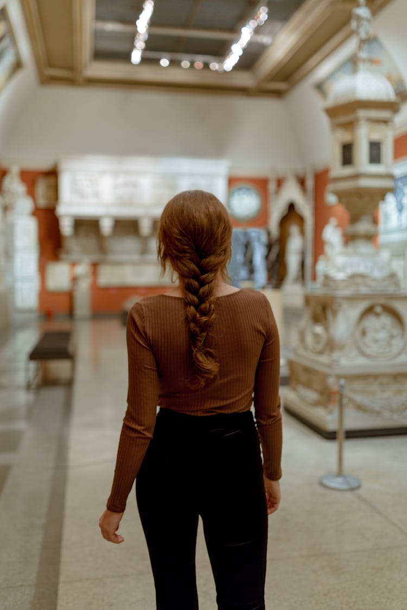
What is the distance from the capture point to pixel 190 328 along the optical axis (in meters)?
1.45

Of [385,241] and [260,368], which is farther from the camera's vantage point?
[385,241]

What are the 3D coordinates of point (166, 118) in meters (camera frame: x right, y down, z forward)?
(-1.01, -5.06, 15.70)

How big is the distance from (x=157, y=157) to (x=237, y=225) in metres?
3.07

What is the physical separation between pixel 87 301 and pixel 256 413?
15.1 meters

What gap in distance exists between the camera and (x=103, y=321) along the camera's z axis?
15570mm

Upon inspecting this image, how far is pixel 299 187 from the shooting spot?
1716 centimetres

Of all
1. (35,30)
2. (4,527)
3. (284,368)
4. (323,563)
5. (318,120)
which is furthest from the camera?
(318,120)

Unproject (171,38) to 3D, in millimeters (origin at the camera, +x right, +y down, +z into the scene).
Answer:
(-710, -5962, 12969)

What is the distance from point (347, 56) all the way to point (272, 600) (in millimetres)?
11700

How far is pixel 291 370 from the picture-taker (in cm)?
579

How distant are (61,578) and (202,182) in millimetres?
14296

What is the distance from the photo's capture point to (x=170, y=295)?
1.50 metres

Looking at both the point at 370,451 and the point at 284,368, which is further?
the point at 284,368

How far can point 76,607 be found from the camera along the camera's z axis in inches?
95.9

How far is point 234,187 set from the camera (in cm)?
1708

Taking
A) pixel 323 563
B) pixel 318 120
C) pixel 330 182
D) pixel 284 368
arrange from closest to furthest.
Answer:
pixel 323 563
pixel 330 182
pixel 284 368
pixel 318 120

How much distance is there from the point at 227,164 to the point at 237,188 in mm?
1167

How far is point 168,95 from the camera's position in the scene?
15320 millimetres

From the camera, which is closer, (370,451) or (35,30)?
(370,451)

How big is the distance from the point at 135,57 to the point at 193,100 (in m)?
2.40

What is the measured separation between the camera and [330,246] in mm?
14750

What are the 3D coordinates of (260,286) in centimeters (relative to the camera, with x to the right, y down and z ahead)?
(73, -24, 745)
